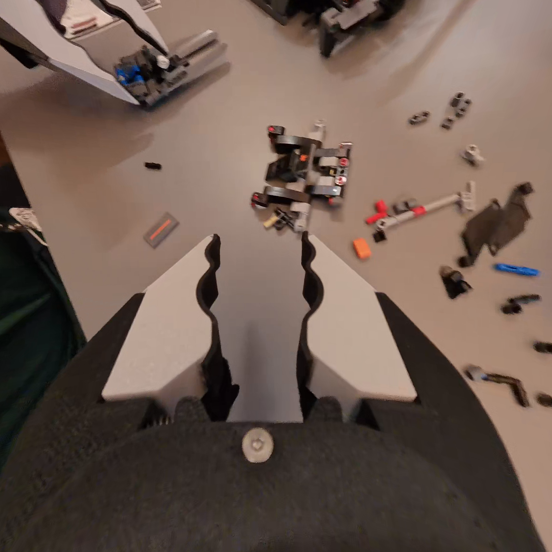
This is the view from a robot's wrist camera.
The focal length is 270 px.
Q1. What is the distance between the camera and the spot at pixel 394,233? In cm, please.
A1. The spot at pixel 394,233 sits about 21.2 cm away.

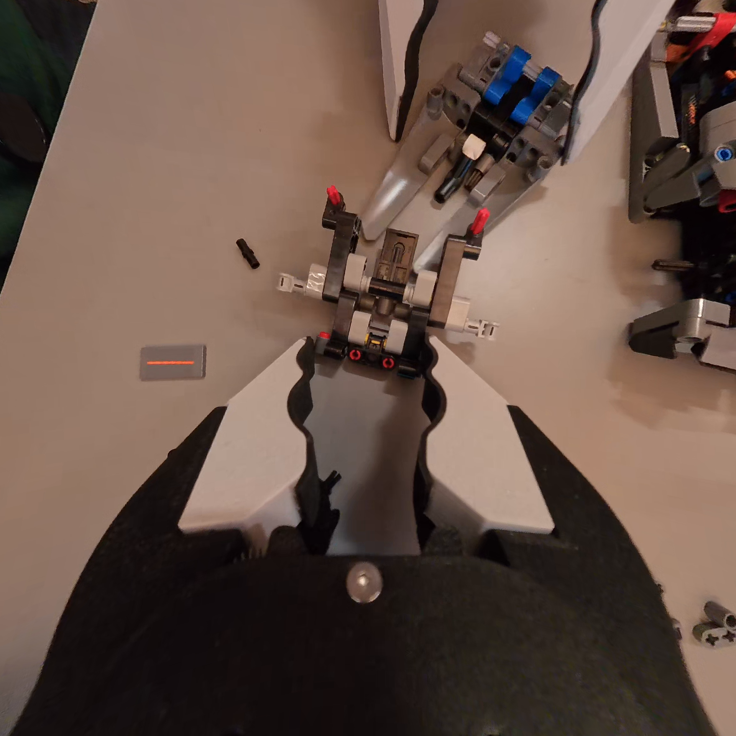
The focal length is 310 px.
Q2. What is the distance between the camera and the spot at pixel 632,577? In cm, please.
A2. The spot at pixel 632,577 sits about 5.4 cm away.

